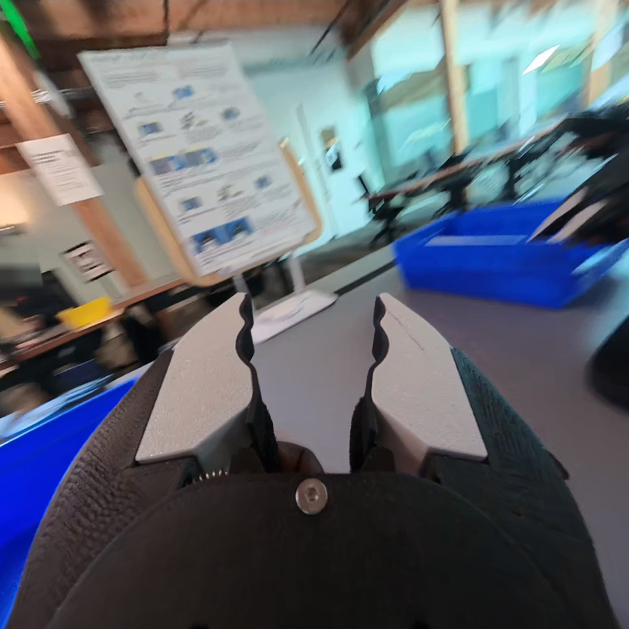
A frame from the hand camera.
- I'd like the distance from the camera to pixel <602, 381>. Reply in plain English.
- About 23 cm from the camera.
- please estimate depth for pixel <354, 336>
Reply in plain English.
- Looks like 46 cm.
- dist pixel <614, 7> to pixel <354, 336>? Reply in plain English.
- I'd say 709 cm.
- Would you say pixel <614, 7> lies more than 900 cm from where the camera is? Yes or no?
- No
